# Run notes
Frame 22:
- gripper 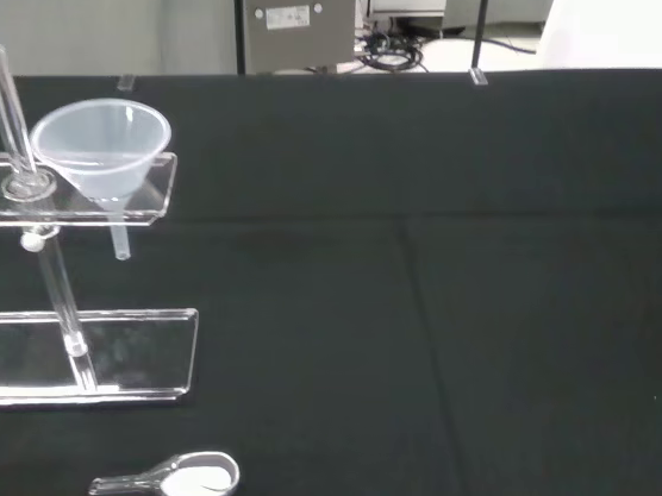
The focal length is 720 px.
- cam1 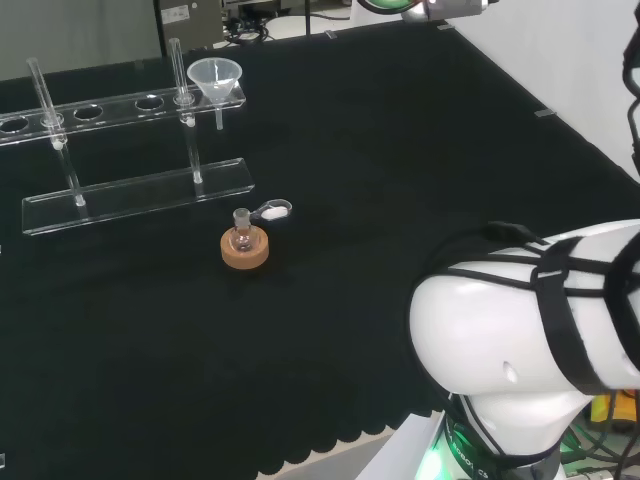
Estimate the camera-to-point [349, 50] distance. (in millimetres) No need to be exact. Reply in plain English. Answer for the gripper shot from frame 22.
Looks like 2009 mm.

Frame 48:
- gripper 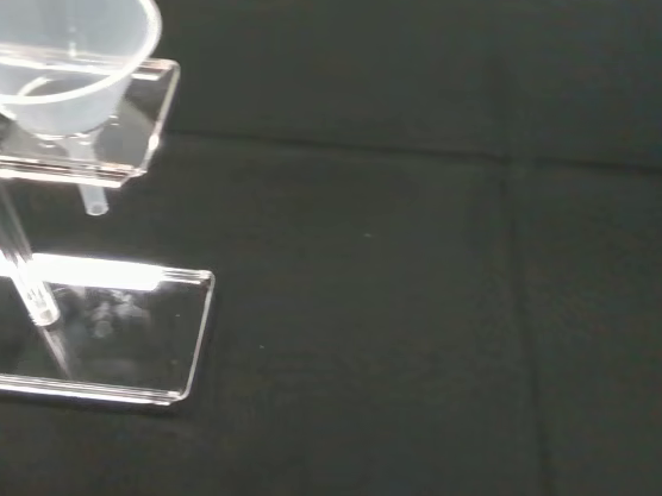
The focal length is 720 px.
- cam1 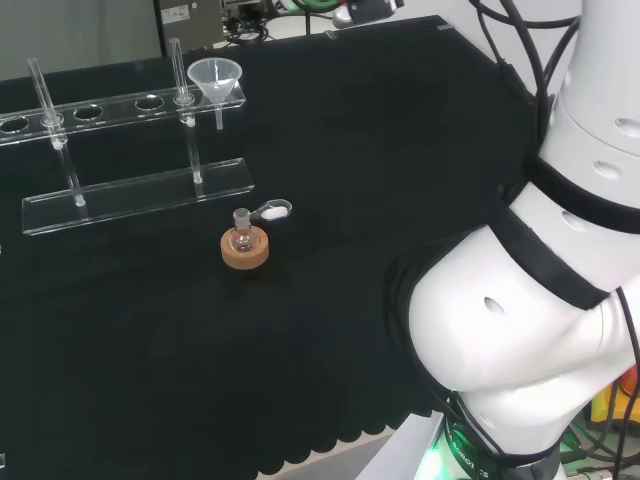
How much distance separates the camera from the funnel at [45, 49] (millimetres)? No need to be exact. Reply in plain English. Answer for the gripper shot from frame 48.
Roughly 315 mm from the viewpoint.

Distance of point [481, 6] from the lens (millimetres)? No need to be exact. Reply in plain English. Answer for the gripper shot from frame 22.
It's 2096 mm away.

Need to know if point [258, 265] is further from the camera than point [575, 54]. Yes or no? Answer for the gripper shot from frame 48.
no

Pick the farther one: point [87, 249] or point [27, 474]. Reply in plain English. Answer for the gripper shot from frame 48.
I'd go with point [87, 249].

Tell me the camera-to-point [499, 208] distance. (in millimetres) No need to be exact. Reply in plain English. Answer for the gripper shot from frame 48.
Its depth is about 545 mm.

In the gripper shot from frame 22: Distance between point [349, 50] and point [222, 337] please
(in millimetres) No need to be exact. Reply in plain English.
Roughly 1507 mm in a straight line.

